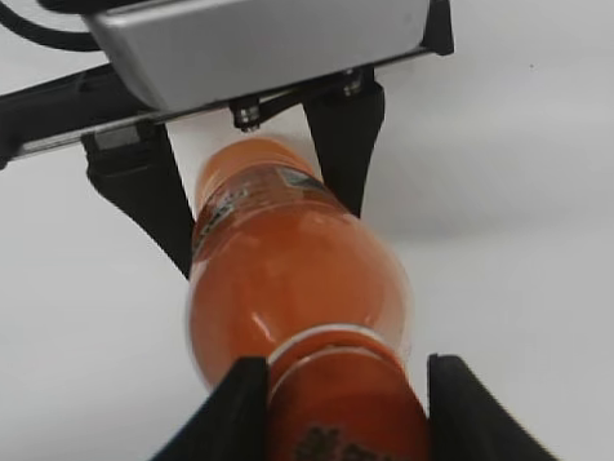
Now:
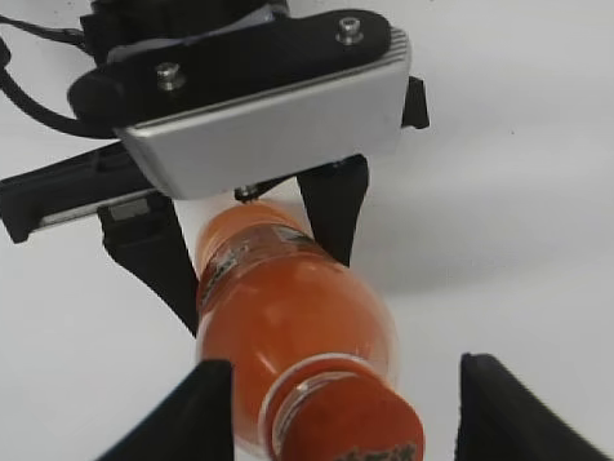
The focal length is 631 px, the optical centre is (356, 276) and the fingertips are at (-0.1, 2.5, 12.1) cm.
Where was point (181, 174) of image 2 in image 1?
[162, 77]
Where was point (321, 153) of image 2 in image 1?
[329, 61]
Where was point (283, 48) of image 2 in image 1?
out of view
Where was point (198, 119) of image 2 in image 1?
[182, 6]
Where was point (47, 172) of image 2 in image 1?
[25, 93]
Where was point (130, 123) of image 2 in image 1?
[101, 9]
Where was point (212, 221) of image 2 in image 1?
[211, 159]
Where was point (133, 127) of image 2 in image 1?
[104, 13]
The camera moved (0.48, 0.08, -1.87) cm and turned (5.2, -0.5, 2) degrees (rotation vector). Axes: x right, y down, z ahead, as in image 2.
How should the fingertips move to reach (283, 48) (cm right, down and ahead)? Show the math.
Same point in image 1: out of view, so can't triangulate
Depth by eye ≈ 14.5 cm
Right of the camera = (x - centre x) * depth / focal length = (283 - 356) * 14.5 / 631 = -1.7 cm
Down from the camera = (y - centre y) * depth / focal length = (48 - 276) * 14.5 / 631 = -5.2 cm
Offset = (right, down, depth) - fingertips = (-1.7, -5.2, 14.5) - (-0.1, 2.5, 12.1) = (-1.6, -7.7, 2.4) cm
Between the fingers? no
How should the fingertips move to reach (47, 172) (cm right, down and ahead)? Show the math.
Same point in image 1: (25, 93)
Lens distortion: small
With the camera's turn undone = (25, 93) rotated by (-5.2, 0.5, -2) degrees = (34, 165)
Parallax in x = 34 - 47 = -13 px
Pixels from centre = 34 - 356 = -322 px
Depth = (focal length * move right - pixels from centre * move ahead) / parallax = (631 * 0.48 - (-322) * (-1.87)) / (-13) = (302.88 - 602.14) / (-13) = -299.26 / (-13) = 23.0 cm
Right of the camera = (x - centre x) * depth / focal length = (47 - 356) * 23.0 / 631 = -11.3 cm
Down from the camera = (y - centre y) * depth / focal length = (172 - 276) * 23.0 / 631 = -3.8 cm
Offset = (right, down, depth) - fingertips = (-11.3, -3.8, 23.0) - (-0.1, 2.5, 12.1) = (-11.2, -6.3, 10.9) cm
Between the fingers? no
